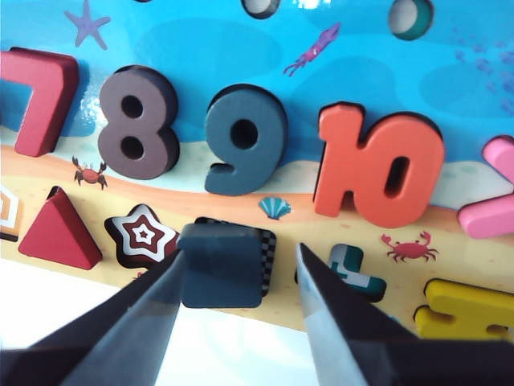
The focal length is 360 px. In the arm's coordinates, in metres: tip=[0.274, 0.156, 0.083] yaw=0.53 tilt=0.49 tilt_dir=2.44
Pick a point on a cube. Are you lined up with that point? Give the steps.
Cube: at (222, 264)
Going straight down, the gripper lands at: (240, 256)
Error right in the picture: about -0.007 m
Error up in the picture: about -0.004 m
Picture right, in the arm's axes = (cos(yaw), sin(yaw)) = (cos(0.53), sin(0.53)) = (0.863, 0.506)
Picture up, in the arm's axes = (-sin(yaw), cos(yaw)) = (-0.506, 0.863)
Move = error right * picture right + error up * picture up = -0.007 * (0.863, 0.506) + (-0.004) * (-0.506, 0.863) = (-0.004, -0.007) m
Goal = tip + move = (0.274, 0.156) + (-0.004, -0.007) = (0.270, 0.149) m
Length of the move = sqrt((-0.004)^2 + (-0.007)^2) = 0.008 m
Lined up (within 0.02 m)? 0.008 < 0.02, so yes
